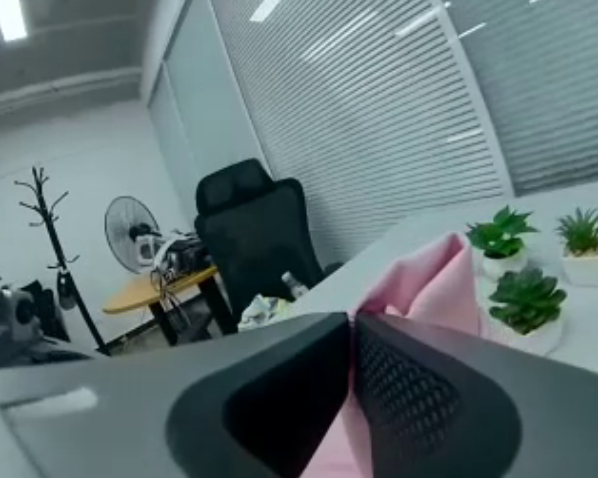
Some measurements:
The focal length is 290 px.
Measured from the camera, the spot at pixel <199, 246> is 153.9 cm away.
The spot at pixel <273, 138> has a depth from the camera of 135.2 cm.
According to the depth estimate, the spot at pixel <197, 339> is 103.7 cm from the camera.
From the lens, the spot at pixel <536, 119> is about 49.9 cm away.
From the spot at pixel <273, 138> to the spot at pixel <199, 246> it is 68.7 cm.
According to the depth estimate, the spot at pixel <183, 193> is 297.6 cm from the camera.
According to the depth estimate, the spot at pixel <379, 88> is 79.3 cm from the camera.
